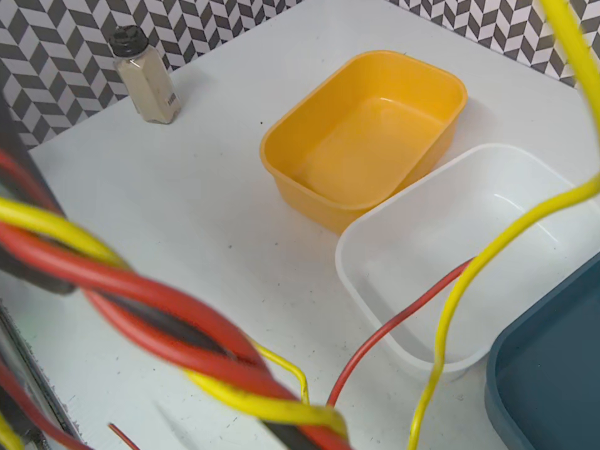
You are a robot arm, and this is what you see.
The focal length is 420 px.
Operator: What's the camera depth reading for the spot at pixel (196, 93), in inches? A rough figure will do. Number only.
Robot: 29
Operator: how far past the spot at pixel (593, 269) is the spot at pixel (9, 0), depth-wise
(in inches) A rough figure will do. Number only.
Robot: 10
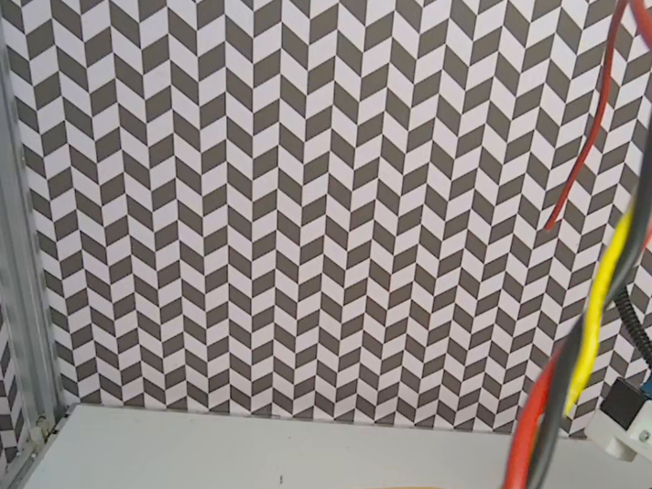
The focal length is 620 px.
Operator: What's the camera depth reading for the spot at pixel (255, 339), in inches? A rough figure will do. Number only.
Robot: 27
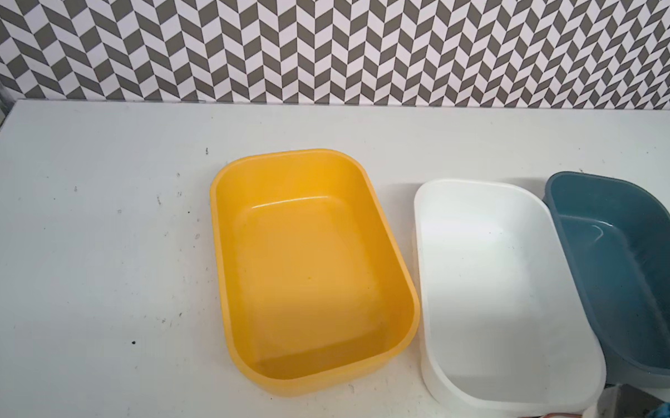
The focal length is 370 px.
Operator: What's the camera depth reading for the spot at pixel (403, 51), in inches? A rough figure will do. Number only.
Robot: 24
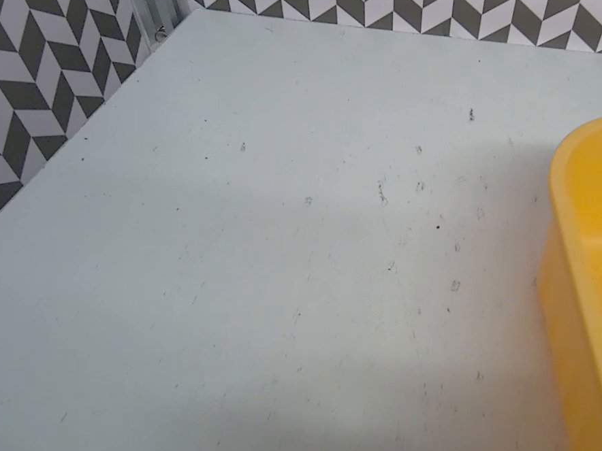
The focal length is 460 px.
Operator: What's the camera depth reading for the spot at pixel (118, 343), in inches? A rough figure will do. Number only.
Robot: 10
